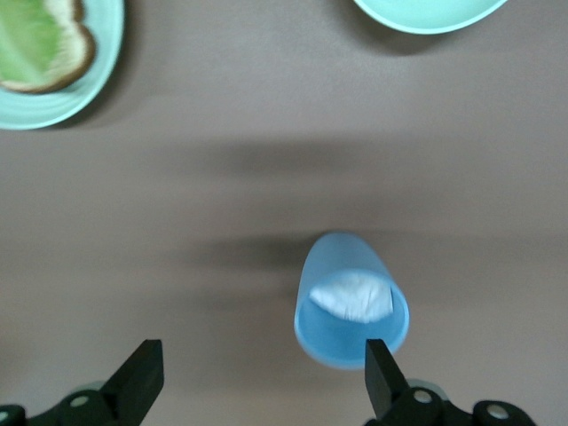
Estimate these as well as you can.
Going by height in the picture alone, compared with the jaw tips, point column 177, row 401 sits lower.
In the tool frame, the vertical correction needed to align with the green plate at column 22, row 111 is 5.5 inches up.
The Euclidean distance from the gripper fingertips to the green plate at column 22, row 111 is 11.3 inches.
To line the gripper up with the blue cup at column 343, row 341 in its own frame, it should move 2.2 inches to the right and 1.8 inches down.
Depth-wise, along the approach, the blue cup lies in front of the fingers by 4.1 inches.
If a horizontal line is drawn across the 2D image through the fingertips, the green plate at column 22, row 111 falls above it.
